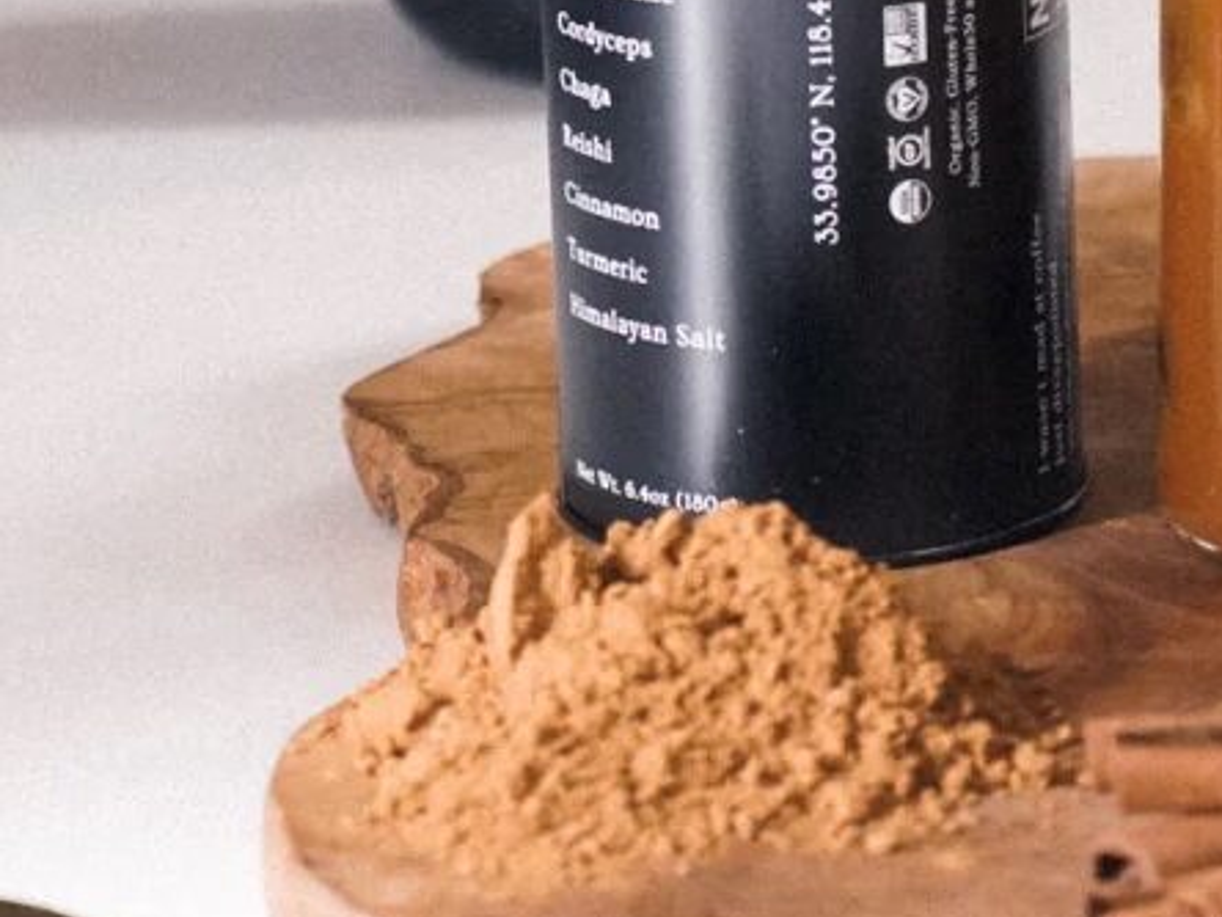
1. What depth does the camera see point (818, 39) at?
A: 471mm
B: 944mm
B
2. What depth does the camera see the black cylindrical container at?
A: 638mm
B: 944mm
B
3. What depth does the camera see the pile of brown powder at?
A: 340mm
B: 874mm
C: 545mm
B
